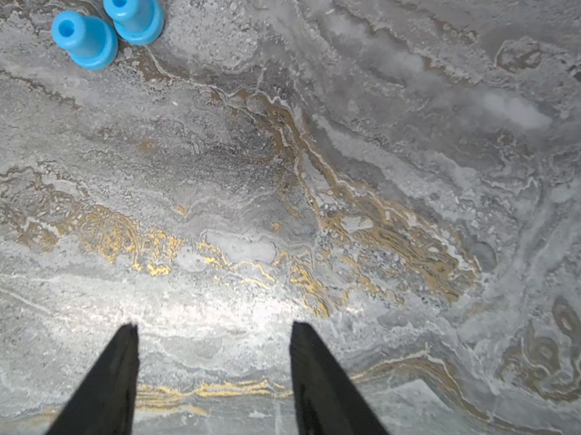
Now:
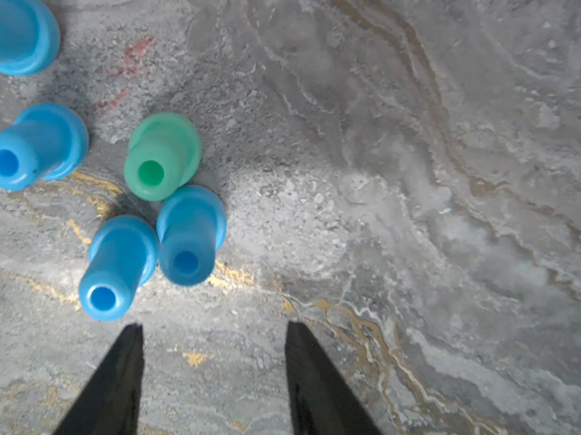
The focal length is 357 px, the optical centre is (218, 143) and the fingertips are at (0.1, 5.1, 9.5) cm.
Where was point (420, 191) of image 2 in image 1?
out of view
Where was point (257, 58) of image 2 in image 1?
out of view
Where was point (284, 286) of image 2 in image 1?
[212, 80]
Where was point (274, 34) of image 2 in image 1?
out of view
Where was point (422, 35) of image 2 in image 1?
out of view
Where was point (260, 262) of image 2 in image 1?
[192, 60]
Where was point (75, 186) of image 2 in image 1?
[63, 7]
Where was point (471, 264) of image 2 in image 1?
[358, 55]
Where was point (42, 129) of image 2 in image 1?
out of view
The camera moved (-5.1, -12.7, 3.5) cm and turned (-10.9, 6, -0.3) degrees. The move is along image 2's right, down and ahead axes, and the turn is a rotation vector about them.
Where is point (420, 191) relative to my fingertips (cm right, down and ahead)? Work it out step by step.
In image 1: out of view, so can't triangulate
Depth by eye ≈ 14.3 cm
Right of the camera ≈ 8.2 cm
Down from the camera ≈ 1.8 cm
From the fingertips = (right, down, depth) - fingertips = (8.2, 1.8, 14.3) - (0.1, 5.1, 9.5) = (8.1, -3.3, 4.8) cm
If I closed now, would that point be between the fingertips? no
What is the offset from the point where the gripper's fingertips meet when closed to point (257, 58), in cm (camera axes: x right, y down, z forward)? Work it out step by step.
In image 1: out of view, so can't triangulate
Depth by eye ≈ 13.3 cm
Right of the camera ≈ 1.5 cm
Down from the camera ≈ -3.0 cm
From the fingertips = (right, down, depth) - fingertips = (1.5, -3.0, 13.3) - (0.1, 5.1, 9.5) = (1.4, -8.1, 3.8) cm
If I closed now, would that point be between the fingertips? no
